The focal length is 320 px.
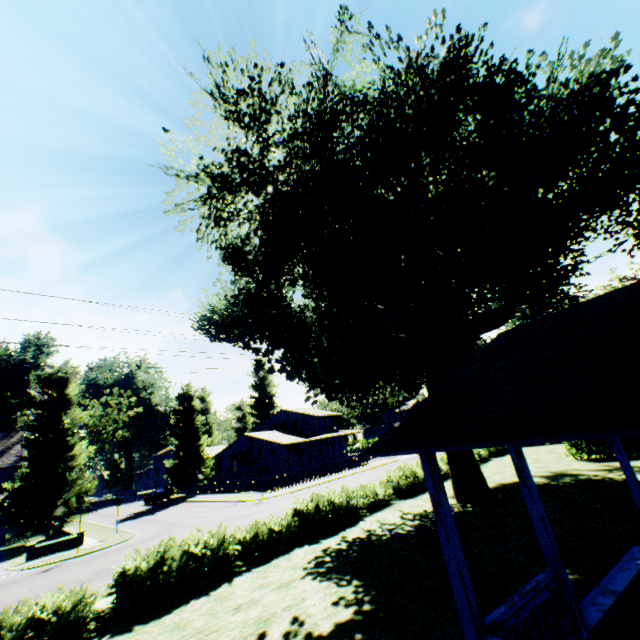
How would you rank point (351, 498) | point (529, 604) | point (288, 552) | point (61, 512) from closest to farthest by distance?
point (529, 604) → point (288, 552) → point (351, 498) → point (61, 512)

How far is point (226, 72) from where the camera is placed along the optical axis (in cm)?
1420

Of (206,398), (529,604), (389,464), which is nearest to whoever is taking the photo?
(529,604)

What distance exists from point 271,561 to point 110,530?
70.7ft

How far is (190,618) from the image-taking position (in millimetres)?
8742

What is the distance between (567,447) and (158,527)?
29.1m

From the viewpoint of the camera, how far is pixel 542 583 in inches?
206

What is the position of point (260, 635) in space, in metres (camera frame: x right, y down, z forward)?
(-1.36, 7.23, 7.33)

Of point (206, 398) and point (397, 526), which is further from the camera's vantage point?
point (206, 398)

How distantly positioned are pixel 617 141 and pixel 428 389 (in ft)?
48.1

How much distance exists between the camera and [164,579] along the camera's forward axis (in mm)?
10180

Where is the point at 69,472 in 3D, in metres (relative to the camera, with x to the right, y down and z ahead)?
(-22.76, 13.86, 29.08)

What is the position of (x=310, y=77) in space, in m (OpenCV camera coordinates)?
(-0.45, -11.37, 15.01)

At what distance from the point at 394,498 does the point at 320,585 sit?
10.5m

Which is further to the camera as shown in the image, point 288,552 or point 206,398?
point 206,398

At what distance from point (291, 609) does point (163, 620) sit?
379 cm

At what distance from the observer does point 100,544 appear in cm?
2064

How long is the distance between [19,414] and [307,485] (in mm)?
37226

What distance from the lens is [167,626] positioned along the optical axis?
8.52 meters

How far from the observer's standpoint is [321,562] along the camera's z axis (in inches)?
436

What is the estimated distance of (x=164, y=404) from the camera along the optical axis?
73.3 metres

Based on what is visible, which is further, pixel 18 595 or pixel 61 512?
pixel 61 512

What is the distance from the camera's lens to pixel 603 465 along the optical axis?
58.7 ft
